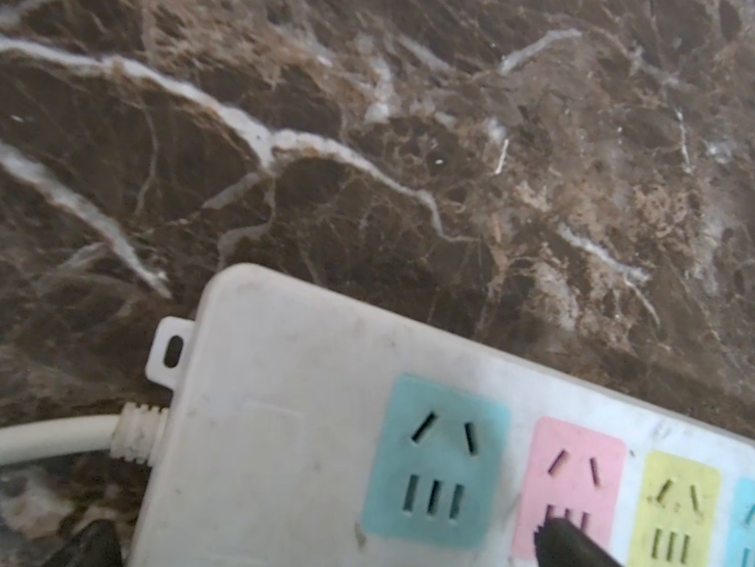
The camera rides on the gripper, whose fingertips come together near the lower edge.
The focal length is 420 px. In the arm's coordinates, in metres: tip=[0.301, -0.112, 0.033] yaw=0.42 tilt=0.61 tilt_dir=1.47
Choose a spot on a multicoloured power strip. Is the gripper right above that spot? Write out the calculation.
Multicoloured power strip: at (371, 456)
Where the gripper would land: (322, 551)
Error right in the image ≈ 0.008 m
Error up in the image ≈ 0.020 m
Image right, in the arm's axes = (cos(yaw), sin(yaw)) = (cos(0.42), sin(0.42)) = (0.913, 0.408)
Image up, in the arm's axes = (-sin(yaw), cos(yaw)) = (-0.408, 0.913)
Move = error right × image right + error up × image up = 0.008 × (0.913, 0.408) + 0.020 × (-0.408, 0.913) = (-0.001, 0.022) m
Target = tip + move = (0.301, -0.112) + (-0.001, 0.022) = (0.300, -0.090) m
Length of the move = √((-0.001)² + 0.022²) = 0.022 m
Lined up (within 0.02 m)? 0.022 ≥ 0.02, so no
